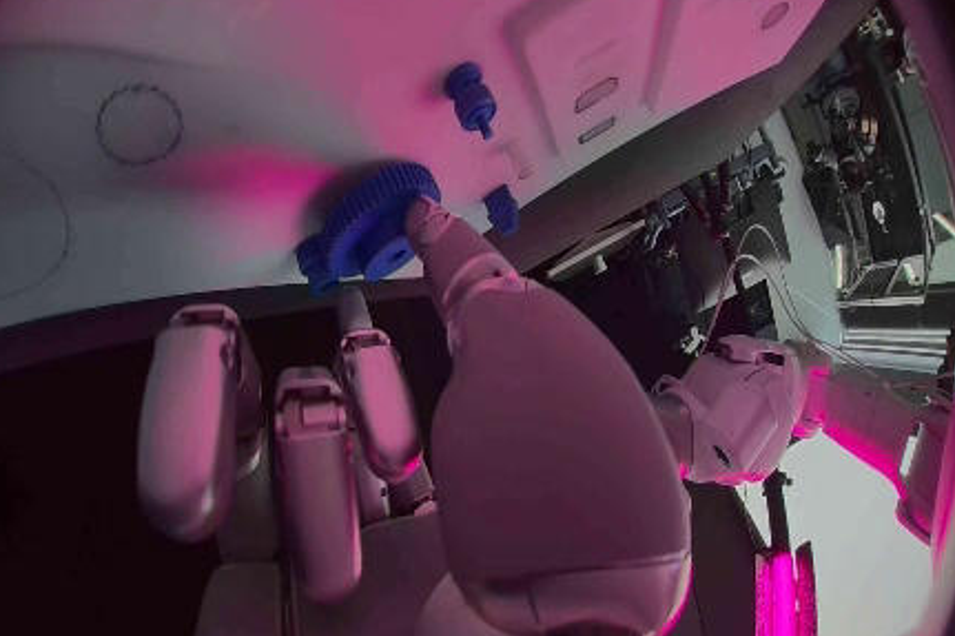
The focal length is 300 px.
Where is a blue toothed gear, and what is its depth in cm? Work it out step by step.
Position in the image: (366, 238)
Edges: (314, 290), (430, 174)
Span in the image = sqrt((430 - 314)**2 + (290 - 174)**2) = 164 px
Actual span ~ 7.5 cm
Distance from the camera = focal length * actual span / span in the image = 300 * 7.5 / 164 = 13.7 cm
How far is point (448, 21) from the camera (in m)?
0.069
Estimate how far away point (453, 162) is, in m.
0.146
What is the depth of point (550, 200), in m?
0.272
